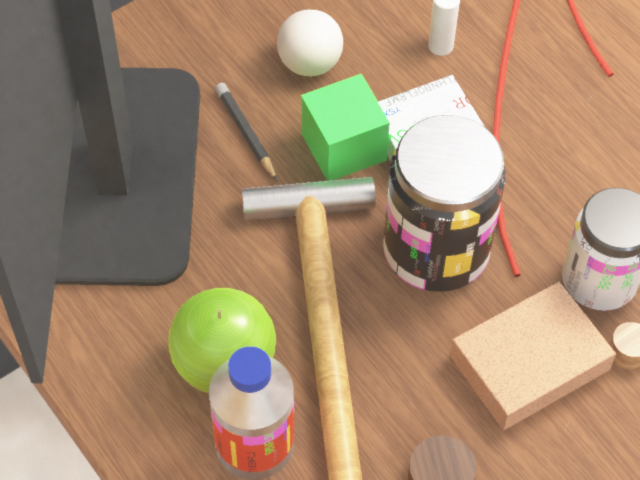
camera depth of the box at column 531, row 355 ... 117 cm
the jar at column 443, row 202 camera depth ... 112 cm
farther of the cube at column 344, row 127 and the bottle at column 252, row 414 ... The cube
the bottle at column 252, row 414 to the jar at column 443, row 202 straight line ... 21 cm
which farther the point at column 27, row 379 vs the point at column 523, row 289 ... The point at column 27, row 379
